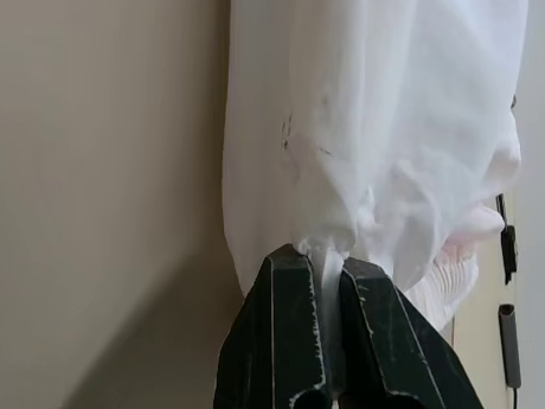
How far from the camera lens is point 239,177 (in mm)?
100

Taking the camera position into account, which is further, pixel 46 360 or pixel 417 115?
pixel 417 115

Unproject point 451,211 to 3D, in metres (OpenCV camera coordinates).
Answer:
(0.047, 0.002, 0.121)

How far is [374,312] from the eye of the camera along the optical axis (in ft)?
0.22

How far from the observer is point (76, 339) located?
76mm

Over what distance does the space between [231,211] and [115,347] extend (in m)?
0.04

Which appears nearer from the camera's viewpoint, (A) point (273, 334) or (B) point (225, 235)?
(A) point (273, 334)

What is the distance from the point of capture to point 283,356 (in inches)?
2.35

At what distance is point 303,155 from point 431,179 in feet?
0.16

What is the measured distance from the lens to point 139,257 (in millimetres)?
87

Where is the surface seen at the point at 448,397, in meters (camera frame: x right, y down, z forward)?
(0.023, 0.025, 0.058)

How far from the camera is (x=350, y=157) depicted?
7.9 cm

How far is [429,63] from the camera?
4.53 inches

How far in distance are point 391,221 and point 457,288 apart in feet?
0.34

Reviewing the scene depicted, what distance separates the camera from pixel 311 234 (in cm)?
8.1

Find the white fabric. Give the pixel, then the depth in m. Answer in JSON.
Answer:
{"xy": [327, 278], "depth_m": 0.077}
